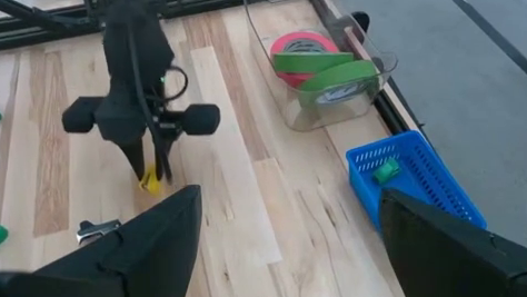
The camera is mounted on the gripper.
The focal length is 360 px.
Q: How far back from the lens is the blue slotted plastic basket near (424, 180)? (in centimeters)
A: 50.0
Q: so is the blue slotted plastic basket near (424, 180) left of the tool tip or what
A: no
